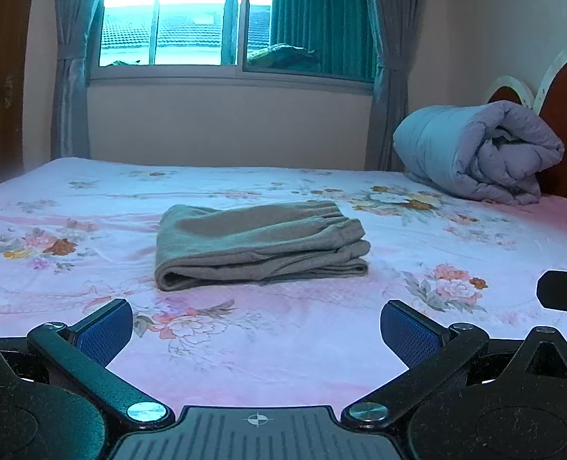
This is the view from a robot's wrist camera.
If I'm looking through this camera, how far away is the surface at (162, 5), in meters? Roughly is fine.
The surface at (162, 5) appears at a camera distance of 1.77 m.
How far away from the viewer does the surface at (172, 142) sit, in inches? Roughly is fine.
Measured from the camera, the surface at (172, 142) is 73 in away.
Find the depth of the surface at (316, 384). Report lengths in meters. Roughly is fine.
Seen from the camera, the surface at (316, 384) lies at a depth of 0.29 m.
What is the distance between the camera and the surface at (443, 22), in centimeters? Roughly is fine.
Relative to the camera, the surface at (443, 22) sits at a depth of 191 cm.
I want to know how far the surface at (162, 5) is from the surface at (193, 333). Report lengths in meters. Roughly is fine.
Measured in 3D, the distance from the surface at (162, 5) to the surface at (193, 333) is 2.04 m.
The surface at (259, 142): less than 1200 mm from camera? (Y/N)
N
